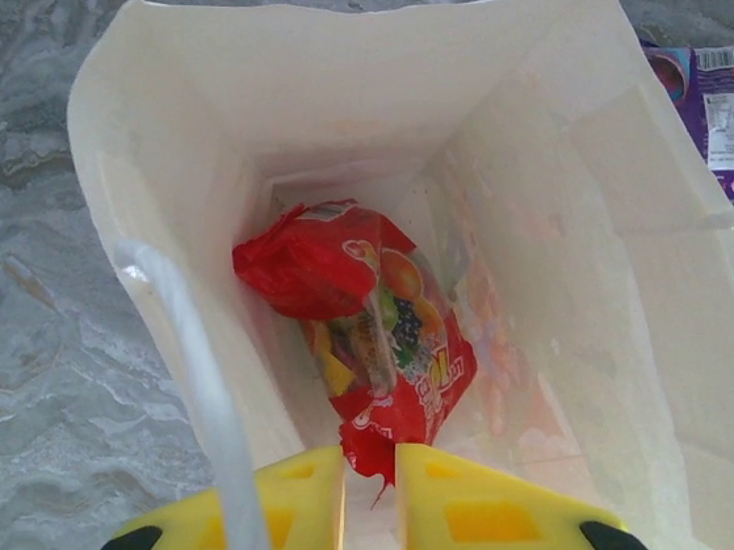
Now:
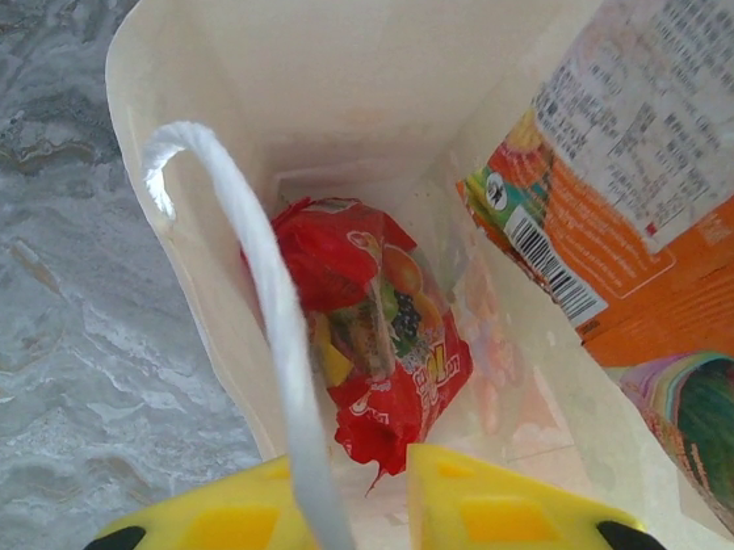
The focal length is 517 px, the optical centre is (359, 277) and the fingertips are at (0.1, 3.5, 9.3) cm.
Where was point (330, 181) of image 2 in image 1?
[325, 183]
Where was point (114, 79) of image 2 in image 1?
[79, 124]
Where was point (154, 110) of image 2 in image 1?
[128, 148]
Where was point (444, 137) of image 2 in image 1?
[440, 137]
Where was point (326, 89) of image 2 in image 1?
[310, 104]
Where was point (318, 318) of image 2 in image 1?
[317, 327]
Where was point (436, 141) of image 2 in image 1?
[432, 141]
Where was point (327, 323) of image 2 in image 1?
[327, 332]
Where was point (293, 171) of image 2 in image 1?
[286, 175]
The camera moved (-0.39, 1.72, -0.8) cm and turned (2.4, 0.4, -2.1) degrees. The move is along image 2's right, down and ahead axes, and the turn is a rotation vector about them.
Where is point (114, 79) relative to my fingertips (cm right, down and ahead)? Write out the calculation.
Same point in image 1: (79, 124)
Lens distortion: small
With the camera's turn undone = (79, 124) rotated by (-2.4, -0.4, 2.1) degrees = (83, 137)
Parallax in y = 137 - 79 = 58 px
Pixels from centre = 137 - 277 = -140 px
Depth = (focal length · move down - pixels from centre · move ahead) / parallax = (517 · 1.72 - (-140) · (-0.8)) / 58 = (889.24 - 112) / 58 = 777.24 / 58 = 13.4 cm
Right of the camera = (x - centre x) · depth / focal length = (114 - 359) · 13.4 / 517 = -6.4 cm
Down from the camera = (y - centre y) · depth / focal length = (79 - 277) · 13.4 / 517 = -5.1 cm
Offset = (right, down, depth) - fingertips = (-6.4, -5.1, 13.4) - (0.1, 3.5, 9.3) = (-6.5, -8.6, 4.1) cm
Is that point where the fingertips would close? no
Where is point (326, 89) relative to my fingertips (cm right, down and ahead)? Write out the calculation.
Same point in image 1: (310, 104)
Lens distortion: small
With the camera's turn undone = (310, 104) rotated by (-2.4, -0.4, 2.1) degrees = (313, 126)
Parallax in y = 126 - 89 = 37 px
Pixels from centre = 126 - 277 = -151 px
Depth = (focal length · move down - pixels from centre · move ahead) / parallax = (517 · 1.72 - (-151) · (-0.8)) / 37 = (889.24 - 120.8) / 37 = 768.44 / 37 = 20.8 cm
Right of the camera = (x - centre x) · depth / focal length = (326 - 359) · 20.8 / 517 = -1.3 cm
Down from the camera = (y - centre y) · depth / focal length = (89 - 277) · 20.8 / 517 = -7.6 cm
Offset = (right, down, depth) - fingertips = (-1.3, -7.6, 20.8) - (0.1, 3.5, 9.3) = (-1.4, -11.1, 11.5) cm
Is that point where the fingertips would close? no
